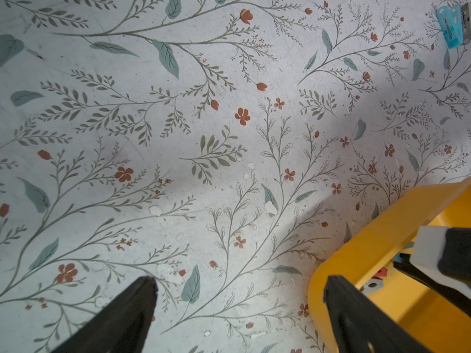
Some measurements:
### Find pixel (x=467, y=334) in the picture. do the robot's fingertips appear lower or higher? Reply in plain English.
In the picture, the robot's fingertips appear higher than pixel (x=467, y=334).

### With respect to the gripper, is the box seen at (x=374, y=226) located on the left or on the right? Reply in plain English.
The box seen at (x=374, y=226) lies to the gripper's right.

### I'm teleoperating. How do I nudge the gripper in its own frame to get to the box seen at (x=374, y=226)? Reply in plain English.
Measured from the fingertips in the gripper's frame, the box seen at (x=374, y=226) lies 14.8 cm to the right, 6.9 cm down and 12.1 cm forward.

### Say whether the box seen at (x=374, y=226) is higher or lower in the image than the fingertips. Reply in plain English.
The box seen at (x=374, y=226) is higher in the image.

